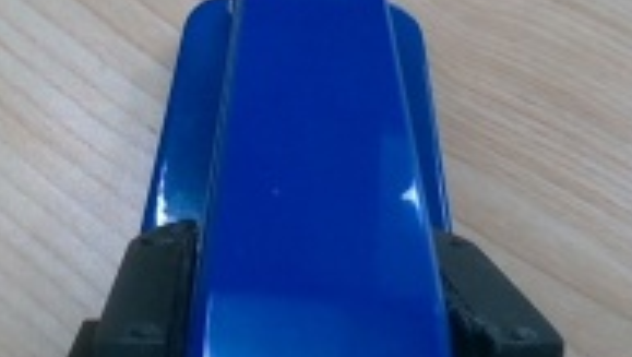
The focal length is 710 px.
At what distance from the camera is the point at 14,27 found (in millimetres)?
154

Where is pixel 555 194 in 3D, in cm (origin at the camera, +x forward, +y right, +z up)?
(14.3, 4.6, -0.4)

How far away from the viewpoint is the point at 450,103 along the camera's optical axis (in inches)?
6.02

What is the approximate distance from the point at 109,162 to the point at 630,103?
108 mm

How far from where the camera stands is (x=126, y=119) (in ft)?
0.470

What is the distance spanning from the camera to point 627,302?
5.19 inches

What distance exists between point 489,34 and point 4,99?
0.344 feet

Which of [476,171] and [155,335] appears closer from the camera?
[155,335]

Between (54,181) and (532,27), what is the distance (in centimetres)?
10.8

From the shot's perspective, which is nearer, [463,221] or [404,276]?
[404,276]

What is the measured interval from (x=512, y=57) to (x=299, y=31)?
7.2cm

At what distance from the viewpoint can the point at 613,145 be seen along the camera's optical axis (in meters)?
0.151

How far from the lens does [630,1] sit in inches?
6.81

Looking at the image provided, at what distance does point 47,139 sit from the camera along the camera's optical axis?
0.456 feet

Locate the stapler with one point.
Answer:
[319, 185]

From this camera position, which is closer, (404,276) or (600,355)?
(404,276)

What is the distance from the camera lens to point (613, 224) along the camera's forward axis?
141 mm

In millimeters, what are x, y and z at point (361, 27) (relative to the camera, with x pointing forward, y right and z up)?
(106, 6, 21)
